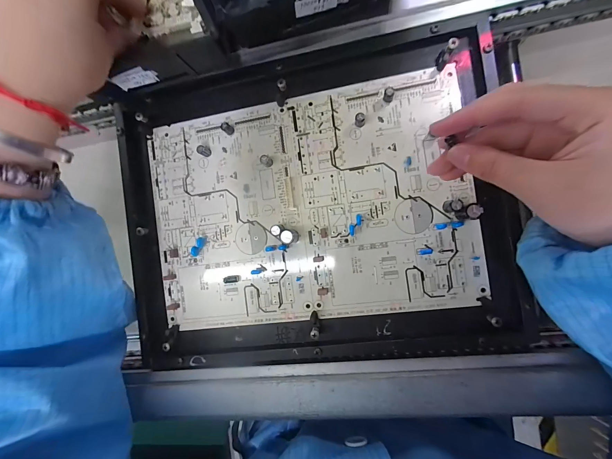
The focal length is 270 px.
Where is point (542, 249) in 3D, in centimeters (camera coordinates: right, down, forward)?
(13.9, 1.2, 15.7)

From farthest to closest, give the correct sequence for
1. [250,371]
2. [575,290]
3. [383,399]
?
[250,371]
[383,399]
[575,290]

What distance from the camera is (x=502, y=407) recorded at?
8.14 inches

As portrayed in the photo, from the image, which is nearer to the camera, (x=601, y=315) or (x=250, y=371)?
(x=601, y=315)

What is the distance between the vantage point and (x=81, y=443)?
19.9 cm

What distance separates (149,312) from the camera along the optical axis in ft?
0.84

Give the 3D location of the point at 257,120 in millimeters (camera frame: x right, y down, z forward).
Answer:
(-45, -100, 247)

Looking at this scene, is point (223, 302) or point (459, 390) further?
point (223, 302)

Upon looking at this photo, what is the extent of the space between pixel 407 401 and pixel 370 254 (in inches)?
4.70

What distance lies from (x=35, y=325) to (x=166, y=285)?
10.0cm

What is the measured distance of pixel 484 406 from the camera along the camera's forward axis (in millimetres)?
208

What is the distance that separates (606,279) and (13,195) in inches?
11.98

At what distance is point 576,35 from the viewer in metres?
0.32

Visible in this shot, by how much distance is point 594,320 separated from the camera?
14.6 centimetres

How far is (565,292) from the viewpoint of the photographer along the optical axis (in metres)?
0.14

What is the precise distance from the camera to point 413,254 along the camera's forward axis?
0.731 ft

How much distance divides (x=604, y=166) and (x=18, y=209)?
0.975 feet

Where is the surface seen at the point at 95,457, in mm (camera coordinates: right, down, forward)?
(-161, 174, 205)

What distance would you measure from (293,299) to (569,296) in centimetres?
18.2

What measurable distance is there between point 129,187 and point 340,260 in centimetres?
21.4

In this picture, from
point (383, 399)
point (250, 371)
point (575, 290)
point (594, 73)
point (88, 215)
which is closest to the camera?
point (575, 290)

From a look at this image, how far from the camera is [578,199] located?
5.23 inches

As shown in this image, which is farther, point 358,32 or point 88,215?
point 358,32
